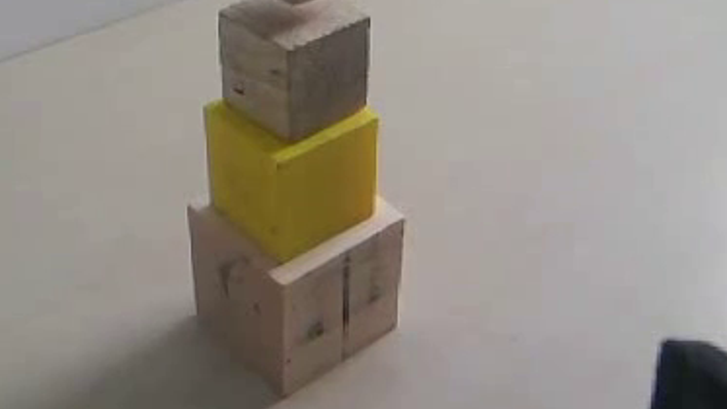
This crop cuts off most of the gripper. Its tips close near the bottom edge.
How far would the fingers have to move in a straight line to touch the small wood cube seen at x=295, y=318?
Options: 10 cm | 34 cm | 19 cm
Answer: 34 cm
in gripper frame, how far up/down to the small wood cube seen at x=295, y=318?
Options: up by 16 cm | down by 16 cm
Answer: down by 16 cm
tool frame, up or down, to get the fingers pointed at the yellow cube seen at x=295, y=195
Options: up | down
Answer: down
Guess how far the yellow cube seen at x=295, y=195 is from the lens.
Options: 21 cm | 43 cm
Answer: 43 cm
